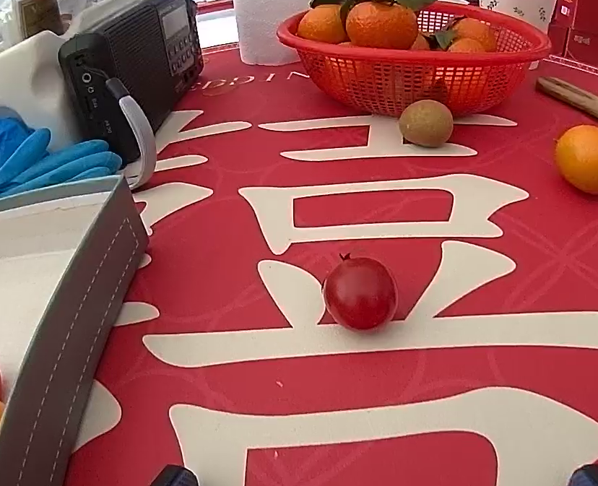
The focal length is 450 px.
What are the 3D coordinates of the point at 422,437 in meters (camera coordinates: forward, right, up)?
(0.111, 0.034, -0.053)

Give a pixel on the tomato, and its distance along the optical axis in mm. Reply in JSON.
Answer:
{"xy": [360, 292], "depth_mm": 131}

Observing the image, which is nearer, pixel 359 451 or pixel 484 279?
pixel 359 451

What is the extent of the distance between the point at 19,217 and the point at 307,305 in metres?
0.151

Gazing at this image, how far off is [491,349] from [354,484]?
0.203ft

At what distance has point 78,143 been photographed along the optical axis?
24.6cm

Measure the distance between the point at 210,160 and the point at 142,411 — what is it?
0.149m

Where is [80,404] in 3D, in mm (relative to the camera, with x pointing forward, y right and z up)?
(130, -76, -49)

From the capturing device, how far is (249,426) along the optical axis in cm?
12.2

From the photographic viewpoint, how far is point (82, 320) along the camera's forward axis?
0.137 m

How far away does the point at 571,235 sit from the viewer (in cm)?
16.5

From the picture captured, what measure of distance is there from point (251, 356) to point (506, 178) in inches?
5.80

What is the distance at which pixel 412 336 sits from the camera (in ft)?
0.450

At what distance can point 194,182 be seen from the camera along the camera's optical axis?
22.9cm

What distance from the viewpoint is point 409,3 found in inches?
9.63

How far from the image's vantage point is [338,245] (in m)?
0.175

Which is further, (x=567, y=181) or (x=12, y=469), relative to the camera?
(x=567, y=181)

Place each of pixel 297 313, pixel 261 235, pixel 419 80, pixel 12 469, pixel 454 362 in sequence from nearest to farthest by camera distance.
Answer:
pixel 12 469, pixel 454 362, pixel 297 313, pixel 261 235, pixel 419 80
